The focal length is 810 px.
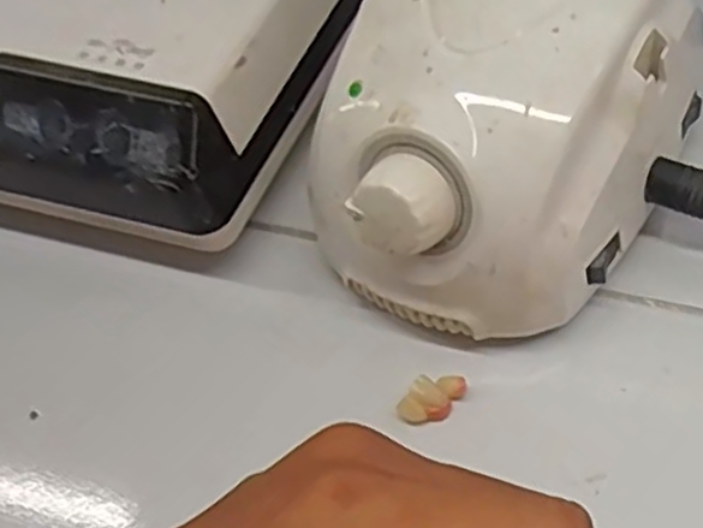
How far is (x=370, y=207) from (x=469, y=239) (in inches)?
1.20

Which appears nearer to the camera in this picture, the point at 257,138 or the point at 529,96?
the point at 529,96

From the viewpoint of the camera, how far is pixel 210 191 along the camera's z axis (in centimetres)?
28.4

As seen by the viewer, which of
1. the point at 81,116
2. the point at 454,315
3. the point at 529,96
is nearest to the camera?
the point at 529,96

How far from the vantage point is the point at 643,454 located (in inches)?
9.44

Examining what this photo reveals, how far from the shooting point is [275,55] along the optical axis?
0.984 feet

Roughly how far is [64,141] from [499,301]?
145mm

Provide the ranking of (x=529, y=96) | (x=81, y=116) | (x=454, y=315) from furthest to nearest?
(x=81, y=116)
(x=454, y=315)
(x=529, y=96)

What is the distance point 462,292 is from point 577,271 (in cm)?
3.7

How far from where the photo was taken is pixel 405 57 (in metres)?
0.250

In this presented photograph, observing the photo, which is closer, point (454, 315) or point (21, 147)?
point (454, 315)

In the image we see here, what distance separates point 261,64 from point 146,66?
0.115ft

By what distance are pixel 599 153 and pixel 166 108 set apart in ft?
0.436

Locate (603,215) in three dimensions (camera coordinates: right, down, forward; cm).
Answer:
(7.9, -1.5, 24.6)

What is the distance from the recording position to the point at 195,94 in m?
0.274

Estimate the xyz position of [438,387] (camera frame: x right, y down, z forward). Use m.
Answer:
(0.029, 0.040, 0.266)

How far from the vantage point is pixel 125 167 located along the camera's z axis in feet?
0.925

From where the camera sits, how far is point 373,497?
168 mm

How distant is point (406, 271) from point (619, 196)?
2.82 inches

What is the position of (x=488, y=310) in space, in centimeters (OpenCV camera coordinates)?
(4.4, 1.5, 25.4)

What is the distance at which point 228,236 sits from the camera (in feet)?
0.986

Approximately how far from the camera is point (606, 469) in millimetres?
239
